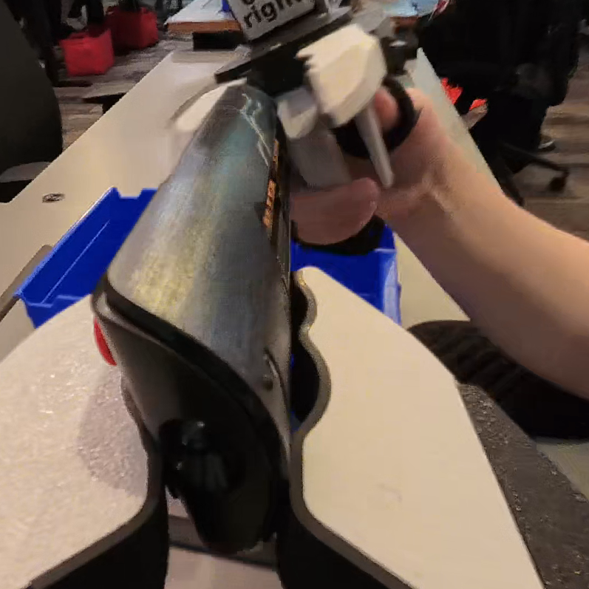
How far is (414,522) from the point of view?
7.3 cm

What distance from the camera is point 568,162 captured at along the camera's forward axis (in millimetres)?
2907

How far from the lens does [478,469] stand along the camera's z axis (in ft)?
0.268

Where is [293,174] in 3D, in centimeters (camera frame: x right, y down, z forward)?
(-0.2, -5.9, 29.7)

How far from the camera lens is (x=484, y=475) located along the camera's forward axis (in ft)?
0.266

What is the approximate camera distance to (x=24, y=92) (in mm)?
1442

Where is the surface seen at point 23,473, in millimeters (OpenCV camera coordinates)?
(-35, 23, 72)

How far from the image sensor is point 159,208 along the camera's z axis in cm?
9.2

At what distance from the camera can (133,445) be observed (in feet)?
0.258

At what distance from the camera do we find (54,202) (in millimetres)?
898

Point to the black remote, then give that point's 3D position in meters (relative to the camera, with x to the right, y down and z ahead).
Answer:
(210, 293), at (-0.011, 0.000, 0.076)
